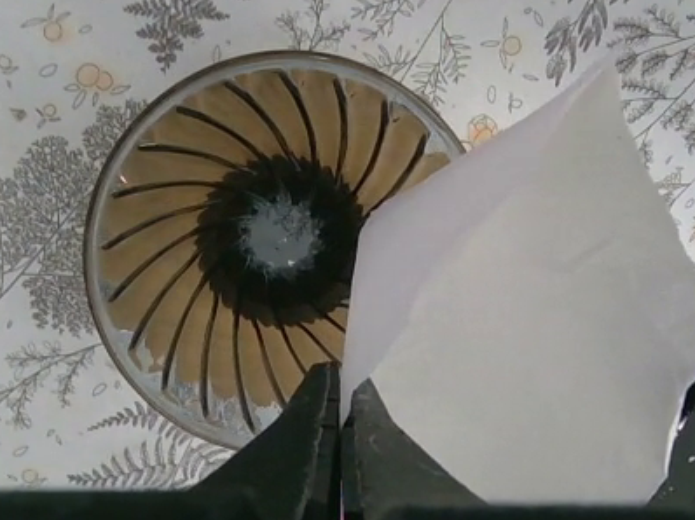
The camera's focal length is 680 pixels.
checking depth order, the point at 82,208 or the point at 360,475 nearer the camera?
The point at 360,475.

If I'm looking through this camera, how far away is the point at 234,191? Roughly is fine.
9 inches.

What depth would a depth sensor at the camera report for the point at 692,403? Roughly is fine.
15 inches.

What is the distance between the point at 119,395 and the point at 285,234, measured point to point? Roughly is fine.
6 inches.

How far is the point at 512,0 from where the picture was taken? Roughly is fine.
13 inches.

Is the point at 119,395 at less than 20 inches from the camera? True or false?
True.

